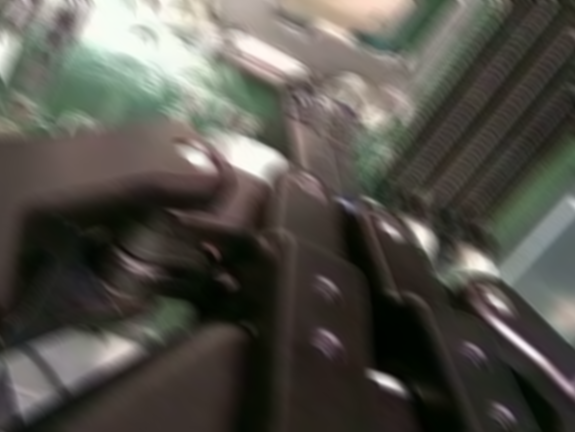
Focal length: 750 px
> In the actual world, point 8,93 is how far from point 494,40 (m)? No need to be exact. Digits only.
0.12
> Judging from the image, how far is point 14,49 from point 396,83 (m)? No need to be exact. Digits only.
0.09
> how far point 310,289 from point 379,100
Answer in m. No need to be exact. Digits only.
0.10
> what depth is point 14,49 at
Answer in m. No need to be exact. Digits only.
0.16
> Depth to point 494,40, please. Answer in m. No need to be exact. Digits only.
0.18
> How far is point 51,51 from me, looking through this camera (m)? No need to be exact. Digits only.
0.17
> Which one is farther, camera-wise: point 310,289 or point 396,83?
point 396,83
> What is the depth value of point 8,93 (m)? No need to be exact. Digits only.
0.19
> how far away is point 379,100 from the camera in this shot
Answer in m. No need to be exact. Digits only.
0.19
